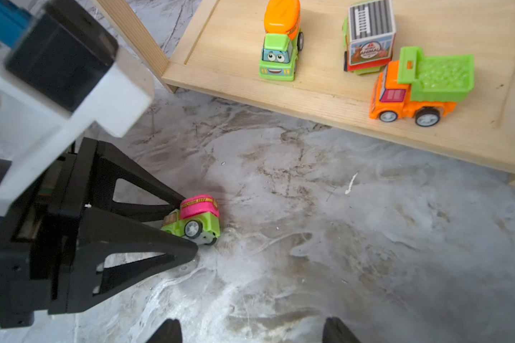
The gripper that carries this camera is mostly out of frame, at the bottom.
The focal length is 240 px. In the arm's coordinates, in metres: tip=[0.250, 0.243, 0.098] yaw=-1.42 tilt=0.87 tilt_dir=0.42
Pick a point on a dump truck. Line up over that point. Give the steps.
Dump truck: at (421, 84)
Where the gripper would land: (290, 313)
Offset right in the image ≈ 0.092 m
Offset up in the image ≈ 0.118 m
Image right, in the arm's axes = (cos(yaw), sin(yaw)) = (cos(-1.42), sin(-1.42)) = (0.150, -0.989)
Image up, in the arm's axes = (-sin(yaw), cos(yaw)) = (0.989, 0.150)
Move = offset right × image right + offset up × image up = 0.092 × (0.150, -0.989) + 0.118 × (0.989, 0.150) = (0.131, -0.073) m
Target = tip + move = (0.250, 0.243) + (0.131, -0.073) = (0.381, 0.170) m
Length of the move = √(0.131² + (-0.073)²) = 0.150 m
Lined up before the move (within 0.02 m)? 0.150 ≥ 0.02, so no
